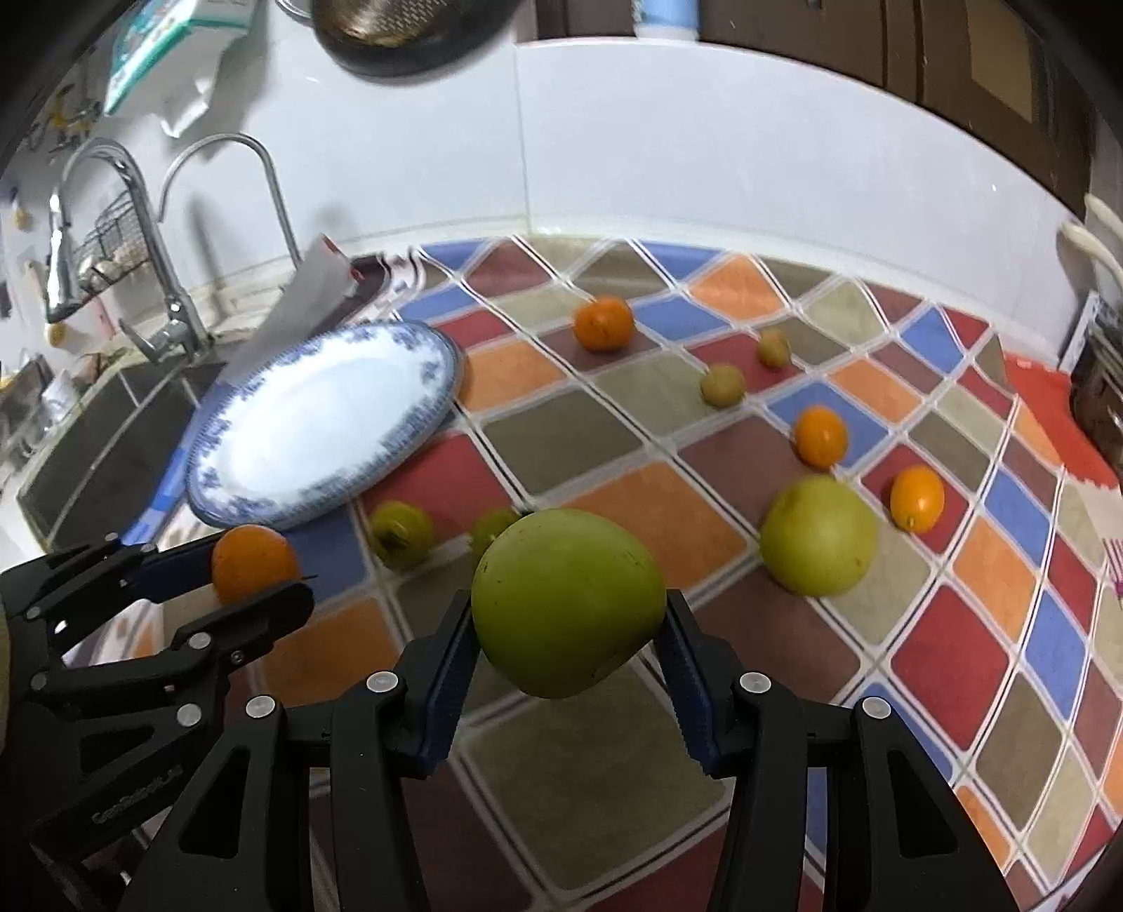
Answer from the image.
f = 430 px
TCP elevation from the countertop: 3.8 centimeters
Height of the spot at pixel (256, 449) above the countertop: 0.0 centimeters
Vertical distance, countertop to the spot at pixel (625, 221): 5.5 centimeters
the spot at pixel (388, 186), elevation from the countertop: 11.3 centimeters
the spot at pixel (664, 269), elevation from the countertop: 2.0 centimeters
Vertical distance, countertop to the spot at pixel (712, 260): 3.3 centimeters
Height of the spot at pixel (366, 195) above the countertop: 10.9 centimeters
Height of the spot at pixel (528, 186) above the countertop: 9.2 centimeters
